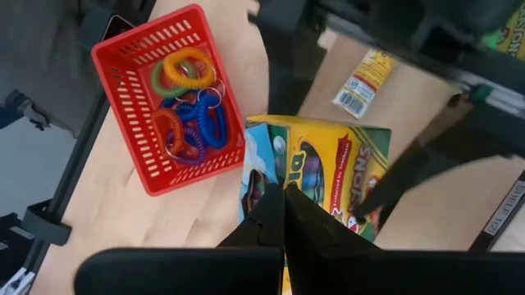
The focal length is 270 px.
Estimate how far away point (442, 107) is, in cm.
28.2
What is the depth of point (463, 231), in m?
0.296
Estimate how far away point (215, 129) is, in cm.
27.3
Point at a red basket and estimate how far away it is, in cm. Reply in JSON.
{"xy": [126, 56], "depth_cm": 27.3}
